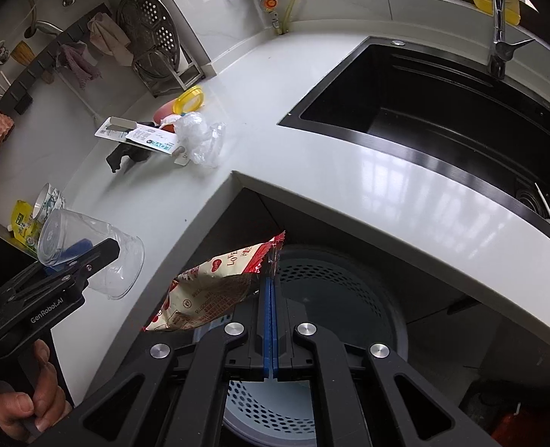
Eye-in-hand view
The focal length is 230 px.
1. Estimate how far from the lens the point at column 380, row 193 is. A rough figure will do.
0.21 meters
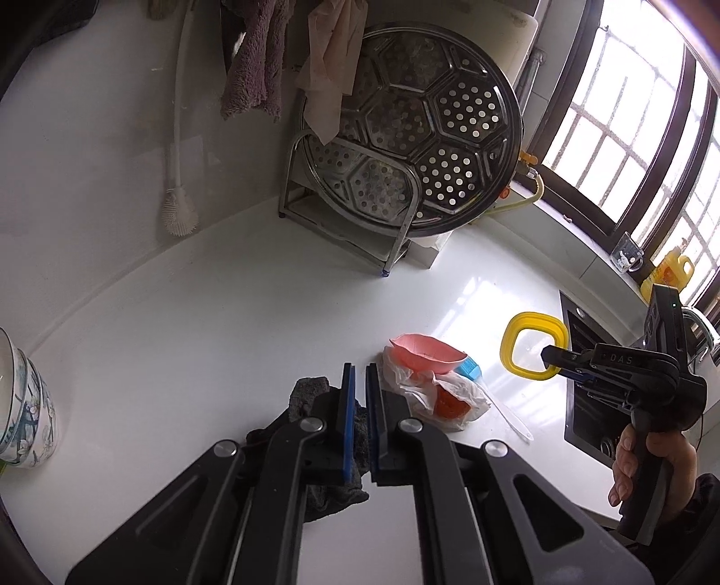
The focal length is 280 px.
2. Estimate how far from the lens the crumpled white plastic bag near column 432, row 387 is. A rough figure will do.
0.27 meters
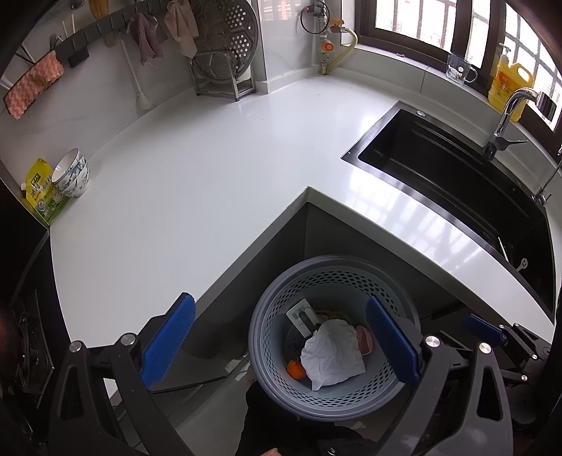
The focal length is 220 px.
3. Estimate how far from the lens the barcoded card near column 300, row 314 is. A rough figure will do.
0.43 meters
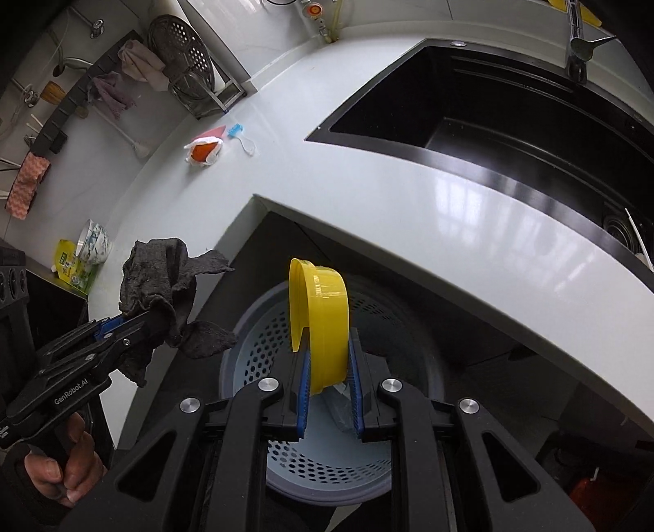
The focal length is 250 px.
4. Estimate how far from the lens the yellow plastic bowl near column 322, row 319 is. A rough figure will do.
0.10 meters
